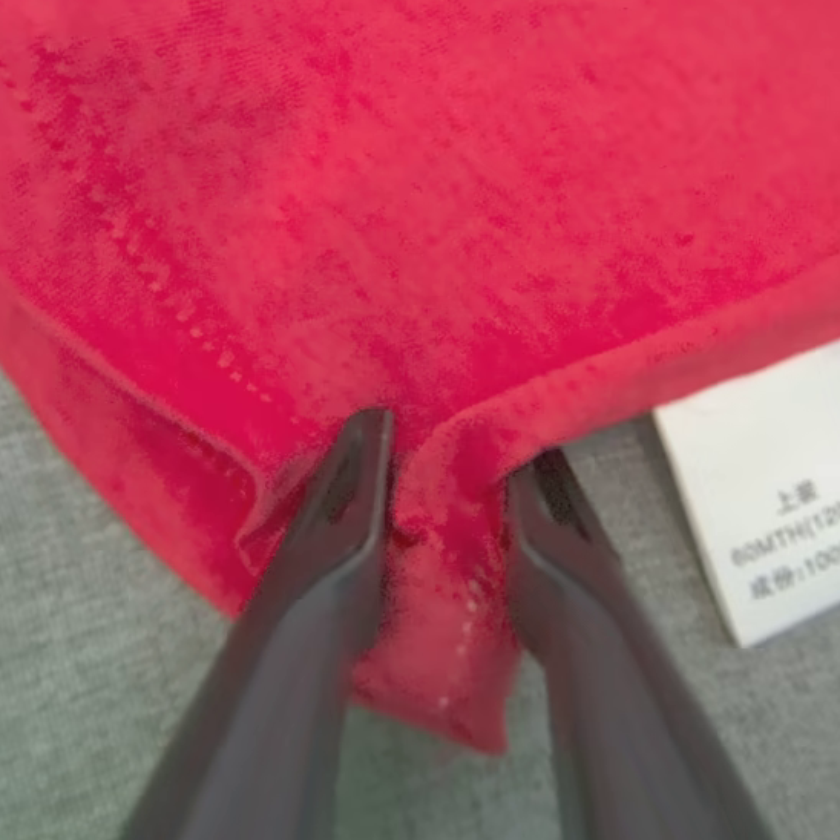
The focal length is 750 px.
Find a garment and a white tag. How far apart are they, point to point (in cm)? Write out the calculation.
Garment: pixel (474, 144), depth: about 9.1 cm
White tag: pixel (773, 448), depth: about 9.2 cm
Difference in the image plane: about 5.2 cm
Depth difference = 9.2 - 9.1 = 0.1 cm
Distance = sqrt(difference in the image plane^2 + depth difference^2) = sqrt(5.2^2 + 0.1^2) = 5.2 cm
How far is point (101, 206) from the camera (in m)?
0.085
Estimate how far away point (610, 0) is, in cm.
9.4
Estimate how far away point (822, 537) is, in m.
0.092
